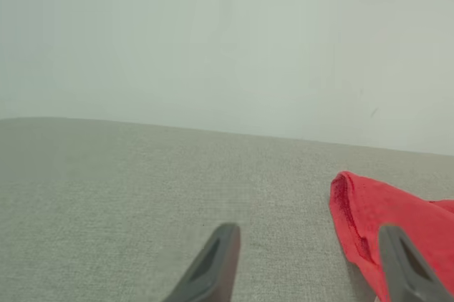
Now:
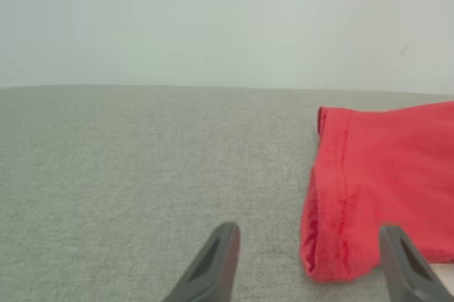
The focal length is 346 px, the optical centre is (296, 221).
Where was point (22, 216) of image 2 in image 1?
[63, 210]
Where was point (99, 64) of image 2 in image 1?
[112, 105]
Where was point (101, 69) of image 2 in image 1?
[113, 109]
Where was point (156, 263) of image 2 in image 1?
[167, 247]
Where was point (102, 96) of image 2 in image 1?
[122, 130]
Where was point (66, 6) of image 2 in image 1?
[91, 56]
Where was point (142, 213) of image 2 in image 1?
[157, 214]
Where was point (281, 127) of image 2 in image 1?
[265, 163]
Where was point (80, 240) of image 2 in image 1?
[110, 228]
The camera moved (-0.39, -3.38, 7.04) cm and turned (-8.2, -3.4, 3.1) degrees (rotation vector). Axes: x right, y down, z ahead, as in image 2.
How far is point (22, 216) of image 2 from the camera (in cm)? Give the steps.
Match in image 1: (63, 210)
Lens distortion: too large to triangulate
Depth ≈ 19.5 cm
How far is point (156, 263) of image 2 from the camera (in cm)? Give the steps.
Match in image 1: (167, 247)
Lens distortion: small
With the camera's turn undone = (167, 247) rotated by (8.2, 3.4, -3.1) degrees = (190, 204)
Shift in y = 204 - 263 = -59 px
Pixels from centre = 204 - 221 = -17 px
Depth = (focal length * move down - pixels from centre * move ahead) / shift = (346 * (-3.38) - (-17) * 7.04) / (-59) = (-1169.48 - (-119.68)) / (-59) = -1049.8 / (-59) = 17.8 cm
